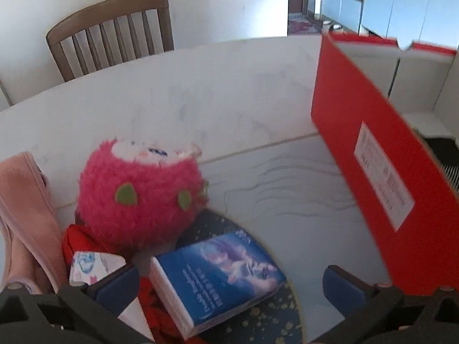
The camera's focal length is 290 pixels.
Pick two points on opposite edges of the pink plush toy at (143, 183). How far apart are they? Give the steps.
Physical span ≈ 7.0 cm
Edge pixels: (139, 248), (146, 147)
Apparent span = √((146 − 139)² + (248 − 147)²) = 101 px
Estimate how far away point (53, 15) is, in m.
0.739
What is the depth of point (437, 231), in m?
0.133
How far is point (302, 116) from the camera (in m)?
0.318
